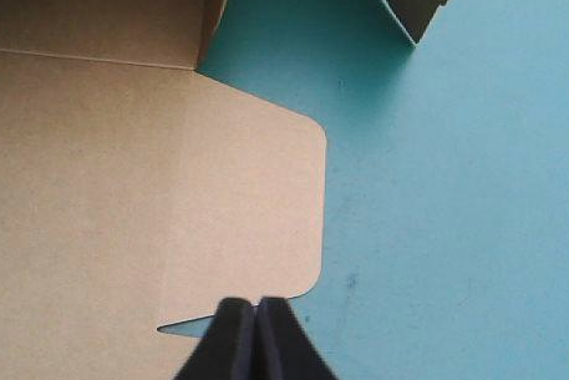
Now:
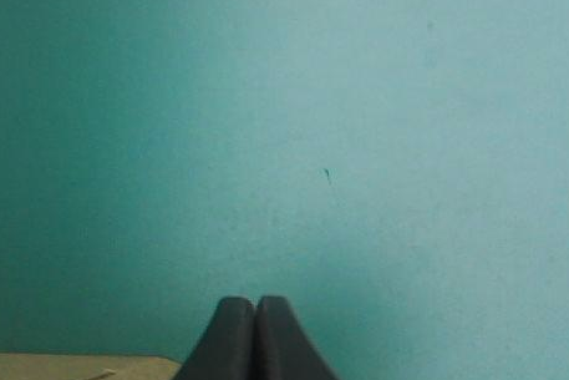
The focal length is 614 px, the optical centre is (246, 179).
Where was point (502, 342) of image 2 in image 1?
[434, 200]
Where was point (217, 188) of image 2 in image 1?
[266, 70]
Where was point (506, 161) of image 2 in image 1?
[456, 97]
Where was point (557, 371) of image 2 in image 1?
[465, 225]
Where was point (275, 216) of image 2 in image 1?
[302, 95]
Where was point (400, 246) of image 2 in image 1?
[380, 131]
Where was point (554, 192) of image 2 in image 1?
[482, 121]
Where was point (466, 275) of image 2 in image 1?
[419, 157]
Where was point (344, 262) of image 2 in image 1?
[342, 133]
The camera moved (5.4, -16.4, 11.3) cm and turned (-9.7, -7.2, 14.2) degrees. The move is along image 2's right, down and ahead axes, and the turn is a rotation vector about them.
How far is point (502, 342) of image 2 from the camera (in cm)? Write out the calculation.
Match in image 1: (434, 200)
Lens distortion: small
With the camera's turn undone = (434, 200) rotated by (9.7, 7.2, -14.2) degrees = (511, 35)
Disparity in y = 35 - 342 = -307 px
Pixels from centre = 35 - 179 = -144 px
Depth = (focal length * move down - pixels from centre * move ahead) / disparity = (614 * (-16.4) - (-144) * 11.3) / (-307) = (-10069.6 - (-1627.2)) / (-307) = -8442.4 / (-307) = 27.5 cm
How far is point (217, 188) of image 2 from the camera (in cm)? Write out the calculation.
Match in image 1: (266, 70)
Lens distortion: small
With the camera's turn undone = (266, 70) rotated by (9.7, 7.2, -14.2) degrees = (304, -54)
Disparity in y = -54 - 188 = -242 px
Pixels from centre = -54 - 179 = -233 px
Depth = (focal length * move down - pixels from centre * move ahead) / disparity = (614 * (-16.4) - (-233) * 11.3) / (-242) = (-10069.6 - (-2632.9)) / (-242) = -7436.7 / (-242) = 30.7 cm
